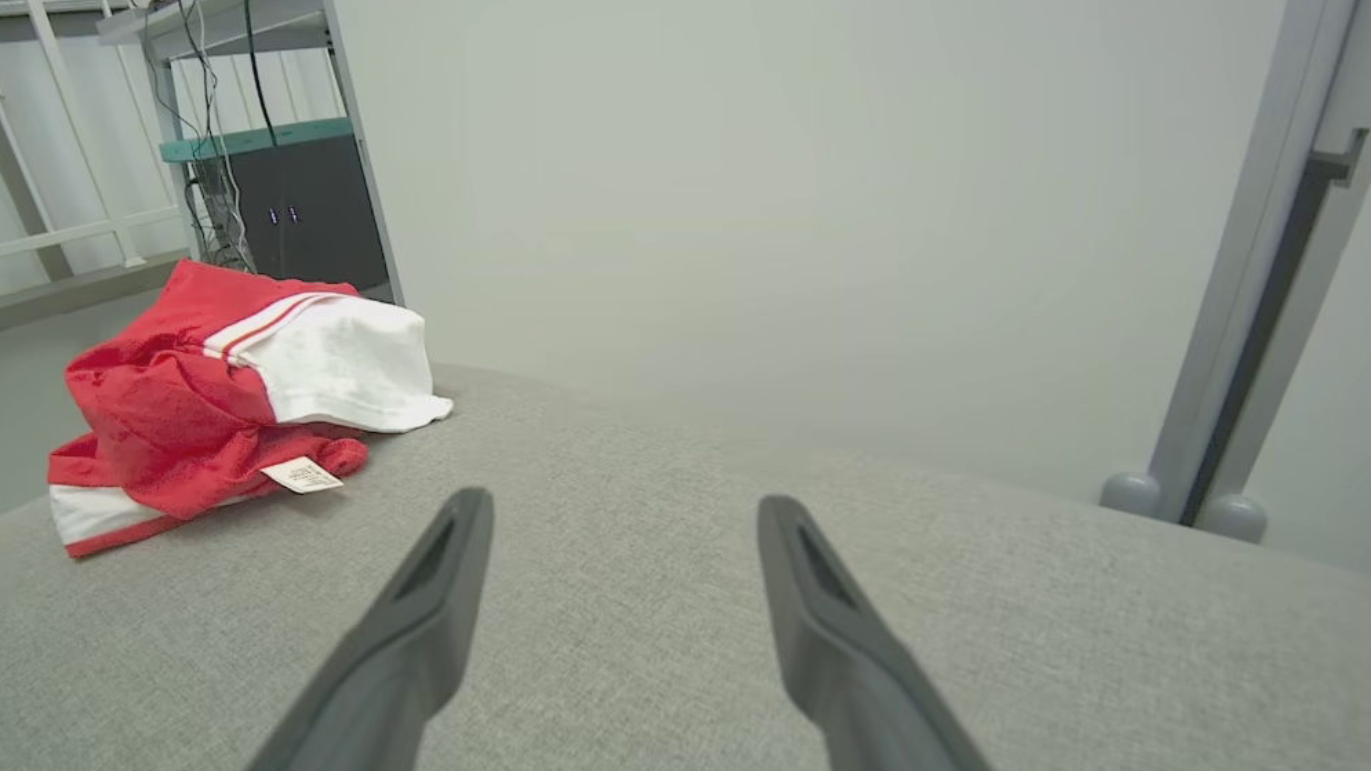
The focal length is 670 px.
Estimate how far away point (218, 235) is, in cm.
188.5
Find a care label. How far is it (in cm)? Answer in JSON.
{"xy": [299, 472], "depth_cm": 34.1}
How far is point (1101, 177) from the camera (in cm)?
46.4
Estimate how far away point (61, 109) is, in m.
2.187
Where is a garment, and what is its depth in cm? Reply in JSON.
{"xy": [244, 382], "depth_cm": 33.6}
